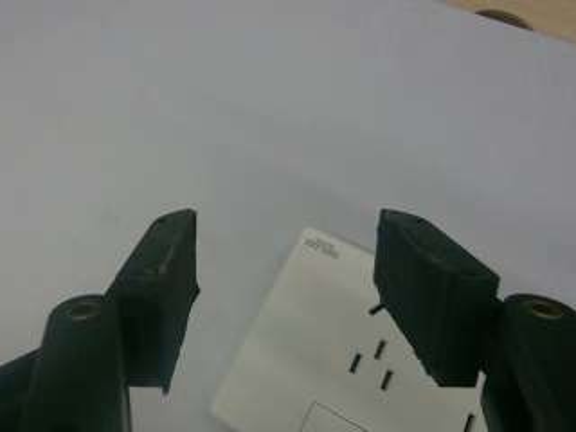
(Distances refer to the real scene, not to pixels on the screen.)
The vector from point (x=485, y=243) to point (x=267, y=315) has a length of 11.3 centimeters.
Out of the strip at pixel (x=321, y=360) and point (x=474, y=171), closest to the camera is the strip at pixel (x=321, y=360).
The distance from the camera to the sheet at pixel (x=143, y=108) is 22.3 centimeters.
